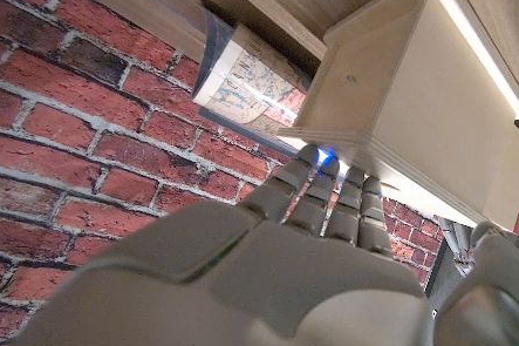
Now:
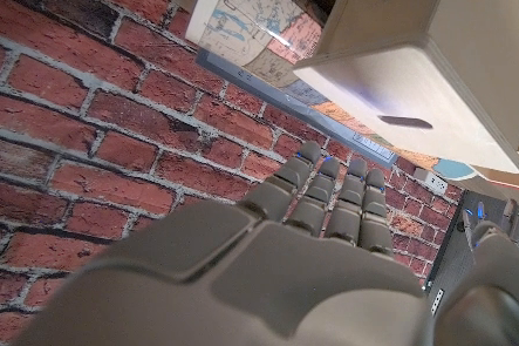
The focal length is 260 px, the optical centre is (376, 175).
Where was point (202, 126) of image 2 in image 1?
[200, 160]
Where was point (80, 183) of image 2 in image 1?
[83, 218]
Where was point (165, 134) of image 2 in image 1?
[165, 169]
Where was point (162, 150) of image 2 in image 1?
[161, 184]
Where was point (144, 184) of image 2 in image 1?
[144, 217]
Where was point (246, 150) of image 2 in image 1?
[241, 182]
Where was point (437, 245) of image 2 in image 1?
[427, 267]
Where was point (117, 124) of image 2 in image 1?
[121, 162]
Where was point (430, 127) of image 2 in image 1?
[398, 190]
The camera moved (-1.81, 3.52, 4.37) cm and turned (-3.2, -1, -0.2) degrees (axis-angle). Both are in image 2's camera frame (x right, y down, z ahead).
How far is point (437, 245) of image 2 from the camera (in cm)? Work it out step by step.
Same point in image 1: (427, 267)
Lens distortion: small, but non-square pixels can throw off triangulation
Depth ≈ 126.6 cm
